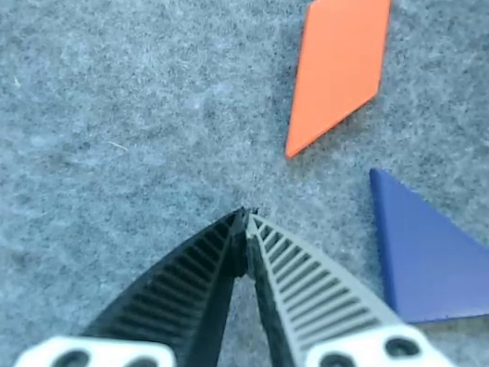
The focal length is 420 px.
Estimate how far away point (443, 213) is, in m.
0.130
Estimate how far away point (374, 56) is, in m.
0.126
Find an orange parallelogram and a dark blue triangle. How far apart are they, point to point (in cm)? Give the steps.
Orange parallelogram: at (339, 70), depth ≈ 12.5 cm
Dark blue triangle: at (442, 276), depth ≈ 12.0 cm
Gap in the image plane ≈ 6.6 cm
Depth gap = 12.5 − 12.0 = 0.5 cm
Straight-line distance = √(gap in the image plane² + depth gap²) = √(6.6² + 0.5²) = 6.6 cm
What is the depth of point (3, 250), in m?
0.132
